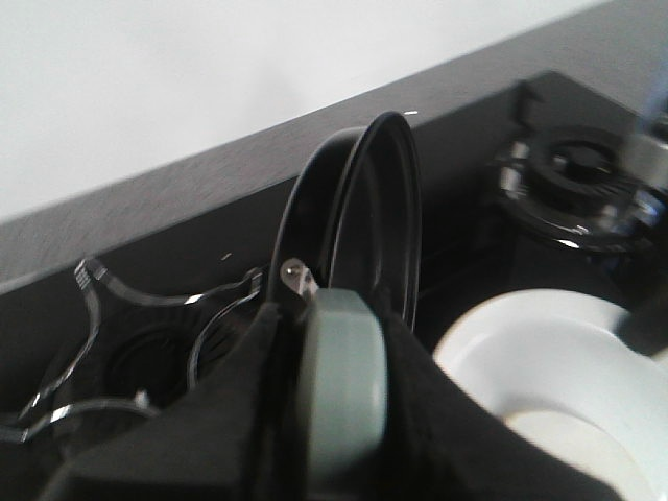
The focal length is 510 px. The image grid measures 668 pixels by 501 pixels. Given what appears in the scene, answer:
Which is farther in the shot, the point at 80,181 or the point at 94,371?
the point at 80,181

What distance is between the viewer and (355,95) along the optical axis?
0.641 m

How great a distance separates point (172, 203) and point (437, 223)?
26.4cm

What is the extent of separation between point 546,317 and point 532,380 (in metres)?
0.044

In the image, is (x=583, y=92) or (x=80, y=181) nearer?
(x=80, y=181)

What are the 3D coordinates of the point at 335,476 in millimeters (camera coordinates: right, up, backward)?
(0, -39, -81)

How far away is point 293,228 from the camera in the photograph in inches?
6.17

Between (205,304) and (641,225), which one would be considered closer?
(205,304)

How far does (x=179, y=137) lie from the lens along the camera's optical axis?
1.835 feet

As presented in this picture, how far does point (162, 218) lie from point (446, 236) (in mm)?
273

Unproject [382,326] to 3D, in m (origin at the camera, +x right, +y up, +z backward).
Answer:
(0.010, -0.020, -0.109)

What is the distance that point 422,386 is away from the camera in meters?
0.083

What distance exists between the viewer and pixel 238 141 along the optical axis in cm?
59.9

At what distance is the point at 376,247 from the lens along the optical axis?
0.255m

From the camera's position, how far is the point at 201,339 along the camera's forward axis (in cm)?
37.1

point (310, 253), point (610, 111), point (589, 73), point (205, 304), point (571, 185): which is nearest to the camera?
point (310, 253)

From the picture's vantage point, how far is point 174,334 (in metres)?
0.380

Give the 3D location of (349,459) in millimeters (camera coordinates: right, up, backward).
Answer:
(2, -36, -82)

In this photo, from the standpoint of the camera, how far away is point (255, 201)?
524 mm

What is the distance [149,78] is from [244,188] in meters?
0.138

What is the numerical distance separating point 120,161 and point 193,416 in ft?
1.722

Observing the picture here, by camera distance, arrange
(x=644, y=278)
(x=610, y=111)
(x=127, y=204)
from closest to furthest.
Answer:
(x=644, y=278) < (x=127, y=204) < (x=610, y=111)

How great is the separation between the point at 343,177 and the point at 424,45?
21.07 inches
